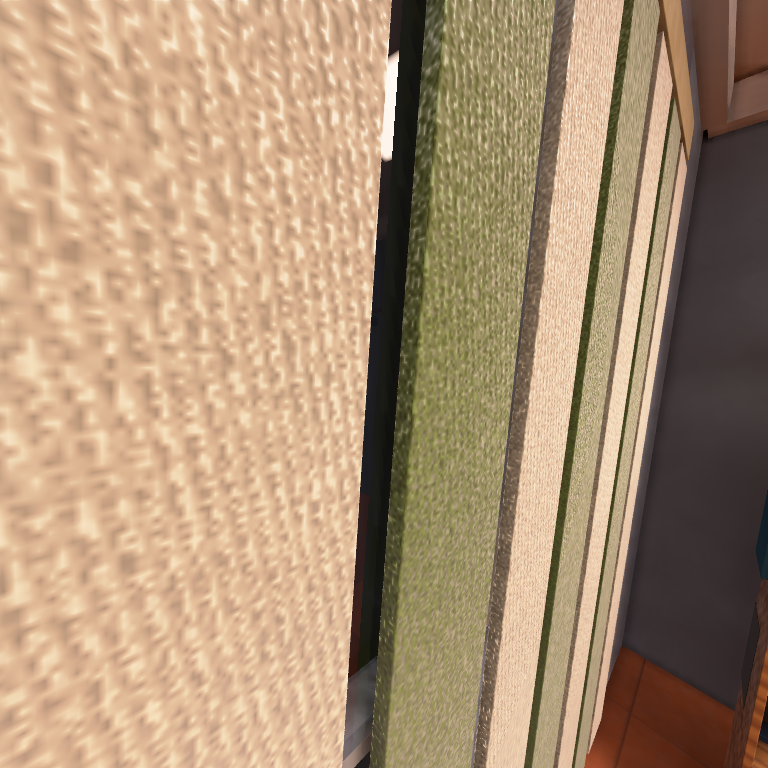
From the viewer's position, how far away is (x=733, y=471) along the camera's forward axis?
56.72 inches

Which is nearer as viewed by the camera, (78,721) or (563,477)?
(78,721)

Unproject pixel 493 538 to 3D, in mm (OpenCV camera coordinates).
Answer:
(99, 139, 285)

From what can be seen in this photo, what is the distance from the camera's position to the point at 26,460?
0.08 metres

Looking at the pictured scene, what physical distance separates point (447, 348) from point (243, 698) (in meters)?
0.20

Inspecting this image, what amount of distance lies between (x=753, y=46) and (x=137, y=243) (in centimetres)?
227.5

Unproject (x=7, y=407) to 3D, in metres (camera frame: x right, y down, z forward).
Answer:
(-0.096, 0.006, 0.080)

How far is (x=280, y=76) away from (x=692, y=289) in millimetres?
2108

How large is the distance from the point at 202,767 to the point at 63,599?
9.9 cm

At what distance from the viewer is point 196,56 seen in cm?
9.8

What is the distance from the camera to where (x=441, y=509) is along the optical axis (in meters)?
0.22

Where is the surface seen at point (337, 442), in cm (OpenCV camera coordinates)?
(-2.2, 2.8, 15.3)

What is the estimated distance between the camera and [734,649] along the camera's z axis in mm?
1448

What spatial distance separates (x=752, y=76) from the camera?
1.33 metres

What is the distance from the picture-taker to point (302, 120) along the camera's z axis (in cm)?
12.3

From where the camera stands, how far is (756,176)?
4.514ft

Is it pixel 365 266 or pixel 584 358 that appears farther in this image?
pixel 584 358

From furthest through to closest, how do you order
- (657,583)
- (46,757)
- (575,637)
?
(657,583) → (575,637) → (46,757)

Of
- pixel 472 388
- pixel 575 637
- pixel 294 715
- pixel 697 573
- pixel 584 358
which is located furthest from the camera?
pixel 697 573

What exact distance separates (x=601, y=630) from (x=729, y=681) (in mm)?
1512

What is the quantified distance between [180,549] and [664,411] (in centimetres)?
212.0

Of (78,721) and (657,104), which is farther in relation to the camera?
(657,104)

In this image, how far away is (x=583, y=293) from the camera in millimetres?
371
